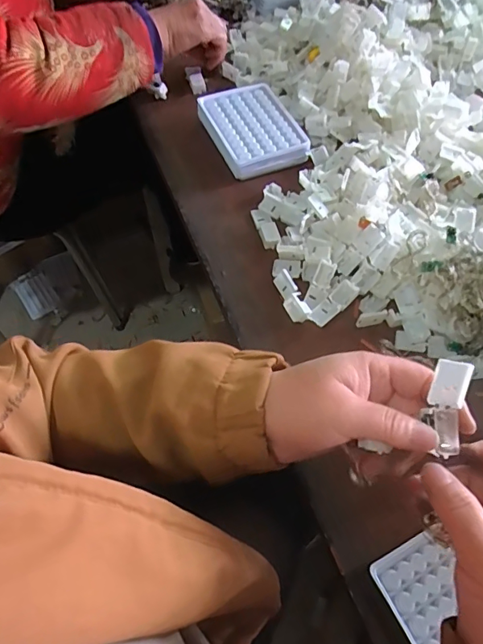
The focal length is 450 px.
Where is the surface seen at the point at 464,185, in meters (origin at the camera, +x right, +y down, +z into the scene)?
(0.249, -0.152, 0.498)

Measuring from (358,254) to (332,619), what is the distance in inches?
31.79

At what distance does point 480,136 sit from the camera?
1.774 feet

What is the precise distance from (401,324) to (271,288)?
13.1 centimetres

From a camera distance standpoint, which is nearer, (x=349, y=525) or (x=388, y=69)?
(x=349, y=525)

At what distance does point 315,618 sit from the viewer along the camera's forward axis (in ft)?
3.01

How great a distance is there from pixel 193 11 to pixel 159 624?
2.127ft

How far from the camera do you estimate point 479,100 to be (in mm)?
607

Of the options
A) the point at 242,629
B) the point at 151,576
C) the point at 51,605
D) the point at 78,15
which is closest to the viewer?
the point at 51,605

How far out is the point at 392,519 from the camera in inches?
13.47

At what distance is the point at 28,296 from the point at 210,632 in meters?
1.27

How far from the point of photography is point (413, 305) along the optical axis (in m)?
0.43

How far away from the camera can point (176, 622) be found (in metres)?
0.22

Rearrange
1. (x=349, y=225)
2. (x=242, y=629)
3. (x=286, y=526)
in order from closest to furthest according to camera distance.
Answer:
(x=242, y=629) < (x=349, y=225) < (x=286, y=526)

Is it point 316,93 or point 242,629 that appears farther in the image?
point 316,93

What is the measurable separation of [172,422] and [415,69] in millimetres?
554

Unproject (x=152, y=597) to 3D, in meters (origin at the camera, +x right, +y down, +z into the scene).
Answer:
(-0.042, 0.130, 0.210)

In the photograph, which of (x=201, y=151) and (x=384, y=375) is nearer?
(x=384, y=375)

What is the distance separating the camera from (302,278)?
18.13 inches

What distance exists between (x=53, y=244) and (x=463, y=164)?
117.8 centimetres

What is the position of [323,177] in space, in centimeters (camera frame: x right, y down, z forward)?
(9.4, -16.6, 51.7)

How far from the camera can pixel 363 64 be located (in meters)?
0.59

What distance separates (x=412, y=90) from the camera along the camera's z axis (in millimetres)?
579
